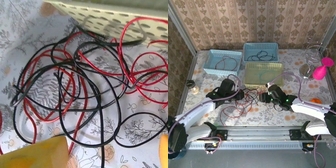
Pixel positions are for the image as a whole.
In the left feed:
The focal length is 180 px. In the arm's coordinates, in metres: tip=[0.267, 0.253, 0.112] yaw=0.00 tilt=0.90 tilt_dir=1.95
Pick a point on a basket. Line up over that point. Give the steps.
Basket: at (156, 23)
Where the gripper would land: (155, 145)
Gap right in the image ≈ 0.026 m
Gap up in the image ≈ 0.088 m
Image right, in the arm's axes = (cos(yaw), sin(yaw)) = (cos(0.00), sin(0.00)) = (1.000, 0.000)
Image up, in the arm's axes = (-sin(yaw), cos(yaw)) = (0.000, 1.000)
Move = gap right * image right + gap up * image up = 0.026 * (1.000, 0.000) + 0.088 * (0.000, 1.000) = (0.026, 0.088) m
Goal = tip + move = (0.267, 0.253) + (0.026, 0.088) = (0.293, 0.341) m
Distance to move = sqrt(0.026^2 + 0.088^2) = 0.092 m
Lined up to begin with (within 0.02 m)? 0.092 >= 0.02, so no
